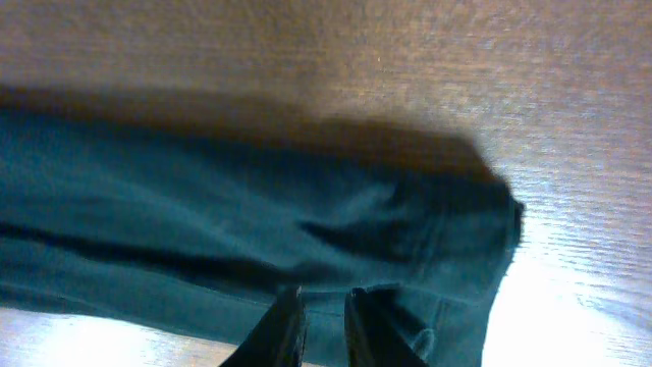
**What distance is there between the spot at pixel 274,289 and the spot at pixel 174,177? (in cm) Roughly is fine. Digits only.**
7

**does the spot at pixel 478,129 sit closer to the lens than the spot at pixel 174,177 does
True or false?**
True.

**Compute the depth of the spot at pixel 592,264 in camera coordinates. (in cm) Roughly is fine. Digits only.**
13

**Could you estimate how far the spot at pixel 537,285 is from the camera? (in cm) Roughly is fine. Digits only.**
14

**How far does the spot at pixel 61,136 lie from the point of view of this shot? (in cm) Roughly is fine. Digits only.**
15

**Estimate how far from the lens the spot at pixel 236,291 is. (in cm) Roughly is fine. Digits only.**
16

**Find the distance between the spot at pixel 274,289 and the camera. (in cm) Roughly is fine. Digits only.**
16

**how far away is the spot at pixel 592,264 from the spot at pixel 537,285
(in cm) Roughly is fine. Digits only.**
2

